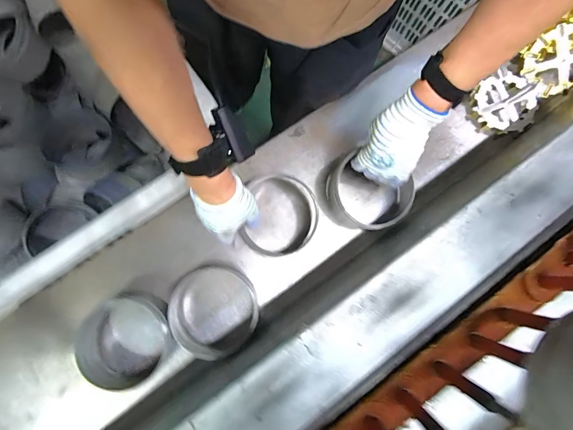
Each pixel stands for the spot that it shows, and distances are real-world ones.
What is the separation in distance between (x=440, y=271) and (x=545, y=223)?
15.7 centimetres

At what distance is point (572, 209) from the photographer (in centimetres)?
43.8

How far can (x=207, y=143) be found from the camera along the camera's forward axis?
36.2 centimetres

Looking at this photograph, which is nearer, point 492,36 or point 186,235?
point 492,36

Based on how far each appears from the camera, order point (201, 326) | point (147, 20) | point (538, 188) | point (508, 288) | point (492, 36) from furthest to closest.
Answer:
point (201, 326), point (538, 188), point (508, 288), point (492, 36), point (147, 20)

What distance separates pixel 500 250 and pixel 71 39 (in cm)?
82.6

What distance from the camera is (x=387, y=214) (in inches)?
23.86

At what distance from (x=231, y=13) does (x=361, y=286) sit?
0.384 m

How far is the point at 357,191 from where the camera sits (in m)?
0.617

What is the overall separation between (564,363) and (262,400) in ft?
0.978

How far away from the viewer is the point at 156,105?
310 millimetres

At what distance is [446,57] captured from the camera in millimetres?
404

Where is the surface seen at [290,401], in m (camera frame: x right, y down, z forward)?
(0.004, 0.218, 0.387)

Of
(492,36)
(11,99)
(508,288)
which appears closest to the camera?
(492,36)

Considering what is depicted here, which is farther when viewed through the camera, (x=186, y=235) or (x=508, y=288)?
(x=186, y=235)

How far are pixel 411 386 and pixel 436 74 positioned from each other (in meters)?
0.413

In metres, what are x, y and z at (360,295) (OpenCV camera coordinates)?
(0.092, 0.100, 0.413)

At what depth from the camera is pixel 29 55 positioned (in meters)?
0.626

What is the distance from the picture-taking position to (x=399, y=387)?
1.236 ft

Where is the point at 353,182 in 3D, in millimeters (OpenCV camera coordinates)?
(124, -60, 620)

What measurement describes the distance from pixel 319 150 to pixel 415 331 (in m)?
0.355

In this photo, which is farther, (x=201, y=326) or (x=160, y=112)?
(x=201, y=326)

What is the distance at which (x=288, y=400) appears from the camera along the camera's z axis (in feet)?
1.272
